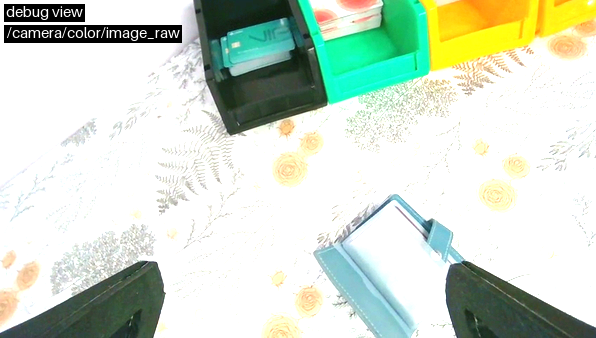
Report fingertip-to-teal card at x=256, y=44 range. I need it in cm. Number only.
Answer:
37.2
